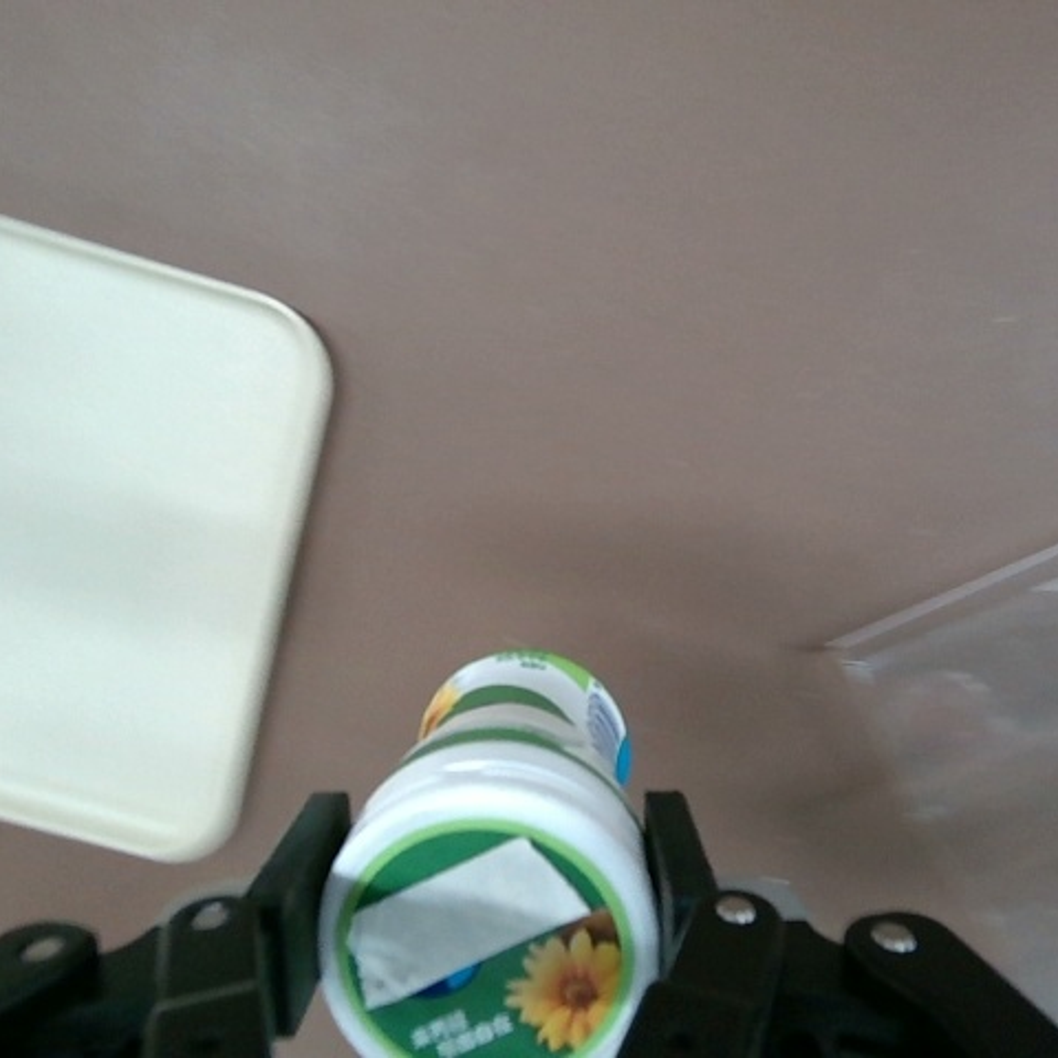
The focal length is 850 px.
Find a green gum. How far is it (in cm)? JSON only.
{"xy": [490, 884], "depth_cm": 12.5}
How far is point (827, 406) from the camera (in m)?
0.37
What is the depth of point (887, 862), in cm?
40.9
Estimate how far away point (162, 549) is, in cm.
38.1
